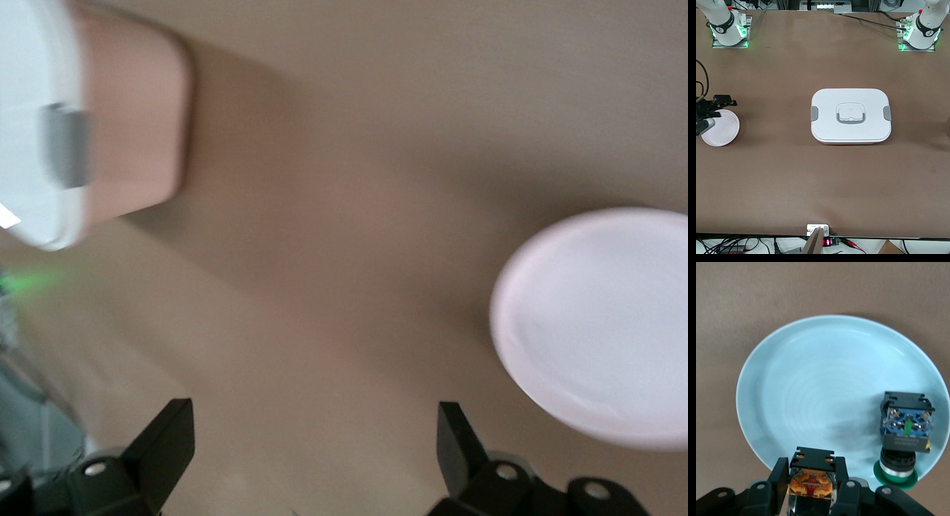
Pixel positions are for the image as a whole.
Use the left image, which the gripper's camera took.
Need the left-right offset of the pink plate near x=613, y=324 wrt the fingertips. In cm, please. Answer: Right 21.9 centimeters
What distance separates the pink plate near x=613, y=324 from the camera (cm)? Answer: ~32.0 centimeters
